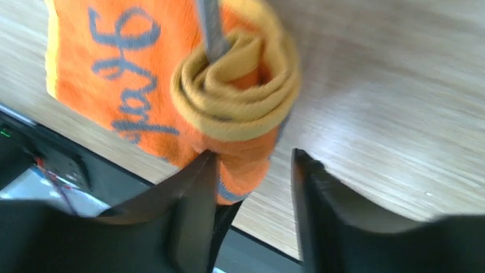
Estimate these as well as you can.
The orange-printed towel at [127, 65] lies ahead of the gripper tips, along the gripper axis, by 59 mm.
Laterally, the orange-printed towel at [127, 65] lies away from the gripper tips by 75 mm to the left.
